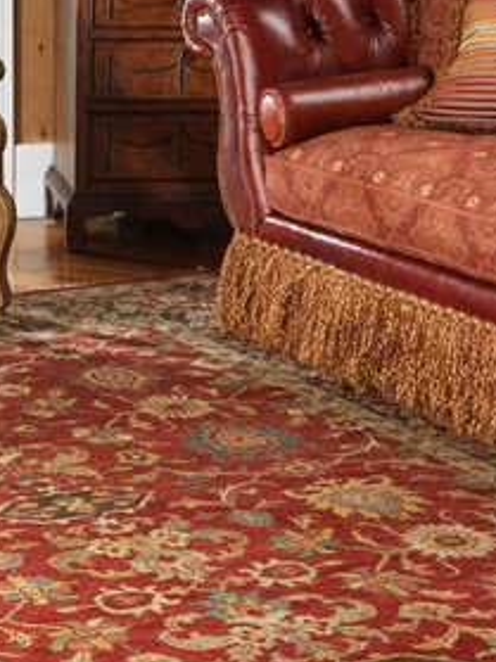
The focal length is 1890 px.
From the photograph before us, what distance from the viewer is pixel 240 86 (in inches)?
196

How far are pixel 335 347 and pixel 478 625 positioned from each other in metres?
1.53

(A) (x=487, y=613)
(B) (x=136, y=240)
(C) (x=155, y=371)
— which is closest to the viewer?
(A) (x=487, y=613)

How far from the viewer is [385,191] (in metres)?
4.48

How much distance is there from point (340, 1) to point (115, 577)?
7.45 ft

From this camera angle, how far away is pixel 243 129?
16.3ft

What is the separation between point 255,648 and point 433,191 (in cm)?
157

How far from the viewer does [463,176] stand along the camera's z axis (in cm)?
433

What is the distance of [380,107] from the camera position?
16.4 ft

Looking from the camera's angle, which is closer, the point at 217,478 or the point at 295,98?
the point at 217,478

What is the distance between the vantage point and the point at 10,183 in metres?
6.56

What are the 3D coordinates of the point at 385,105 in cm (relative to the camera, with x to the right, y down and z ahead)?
(36, -59, 501)

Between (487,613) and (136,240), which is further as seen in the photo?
(136,240)

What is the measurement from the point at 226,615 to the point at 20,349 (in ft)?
5.85

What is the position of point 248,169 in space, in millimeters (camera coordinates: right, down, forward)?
(-1, -422, 4973)

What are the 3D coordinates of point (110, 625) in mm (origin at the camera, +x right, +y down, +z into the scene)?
(-234, 500, 3185)

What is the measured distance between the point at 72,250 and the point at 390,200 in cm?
182

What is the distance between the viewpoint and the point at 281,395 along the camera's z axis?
4579 mm

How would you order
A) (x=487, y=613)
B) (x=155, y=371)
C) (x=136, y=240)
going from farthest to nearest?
1. (x=136, y=240)
2. (x=155, y=371)
3. (x=487, y=613)

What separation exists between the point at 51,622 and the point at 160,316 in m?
2.13

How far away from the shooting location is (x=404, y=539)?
364 centimetres

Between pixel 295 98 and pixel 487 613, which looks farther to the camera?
pixel 295 98

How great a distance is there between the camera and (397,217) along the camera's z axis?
14.6 ft
